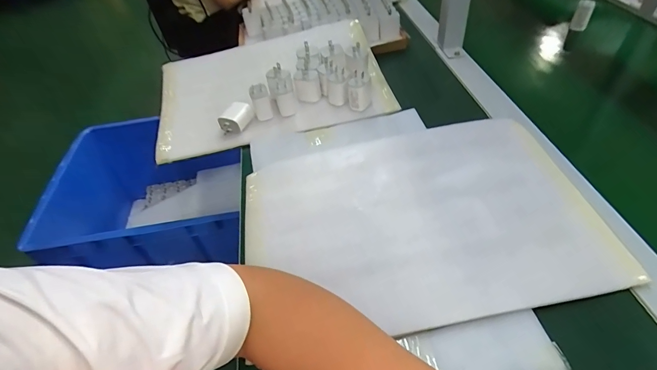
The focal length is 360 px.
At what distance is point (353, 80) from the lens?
0.581 metres

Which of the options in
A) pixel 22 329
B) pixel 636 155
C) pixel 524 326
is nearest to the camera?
pixel 22 329

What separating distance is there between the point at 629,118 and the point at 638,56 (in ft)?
0.498

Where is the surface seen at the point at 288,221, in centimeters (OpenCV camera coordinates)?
(-5.0, 4.5, 45.0)

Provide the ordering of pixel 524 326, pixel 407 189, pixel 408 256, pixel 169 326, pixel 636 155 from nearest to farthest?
pixel 169 326, pixel 524 326, pixel 408 256, pixel 407 189, pixel 636 155

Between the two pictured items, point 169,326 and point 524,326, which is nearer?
point 169,326

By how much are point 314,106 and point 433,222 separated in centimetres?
31.1

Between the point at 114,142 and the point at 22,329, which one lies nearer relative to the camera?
the point at 22,329

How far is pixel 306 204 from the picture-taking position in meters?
0.464

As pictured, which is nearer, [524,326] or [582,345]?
[524,326]

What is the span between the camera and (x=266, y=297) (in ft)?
1.073

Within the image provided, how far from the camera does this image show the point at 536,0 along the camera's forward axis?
104.6cm

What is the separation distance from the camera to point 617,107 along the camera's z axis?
887mm

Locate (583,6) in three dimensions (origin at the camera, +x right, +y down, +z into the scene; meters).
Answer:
(0.523, -0.367, 0.732)

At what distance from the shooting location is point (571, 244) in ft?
1.253

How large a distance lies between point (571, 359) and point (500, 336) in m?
0.161

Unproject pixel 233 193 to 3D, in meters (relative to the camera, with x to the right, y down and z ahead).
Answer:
(-0.290, 0.027, 1.088)

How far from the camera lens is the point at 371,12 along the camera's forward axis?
2.449ft

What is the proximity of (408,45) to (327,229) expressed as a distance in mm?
484

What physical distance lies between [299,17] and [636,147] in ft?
2.872

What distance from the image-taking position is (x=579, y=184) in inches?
17.30

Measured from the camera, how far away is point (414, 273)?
38.1cm

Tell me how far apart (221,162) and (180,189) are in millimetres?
149
